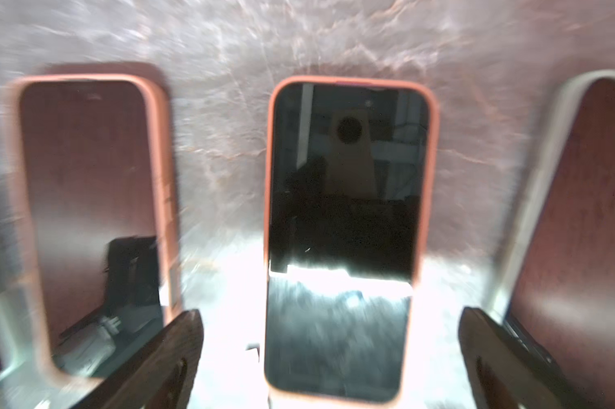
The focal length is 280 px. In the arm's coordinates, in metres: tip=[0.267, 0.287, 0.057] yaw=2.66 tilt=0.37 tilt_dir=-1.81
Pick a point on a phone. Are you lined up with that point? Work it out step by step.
Phone: at (351, 138)
Going straight down, the gripper lands at: (335, 273)
Gap right in the picture ≈ 0.007 m
Gap up in the picture ≈ 0.061 m
Picture right, in the arm's axes = (cos(yaw), sin(yaw)) = (cos(2.66), sin(2.66)) = (-0.886, 0.463)
Picture up, in the arm's axes = (-sin(yaw), cos(yaw)) = (-0.463, -0.886)
Move = gap right × picture right + gap up × picture up = 0.007 × (-0.886, 0.463) + 0.061 × (-0.463, -0.886) = (-0.034, -0.051) m
Goal = tip + move = (0.267, 0.287) + (-0.034, -0.051) = (0.233, 0.236) m
Distance to move = √((-0.034)² + (-0.051)²) = 0.061 m
Lined up (within 0.02 m)? 0.061 ≥ 0.02, so no
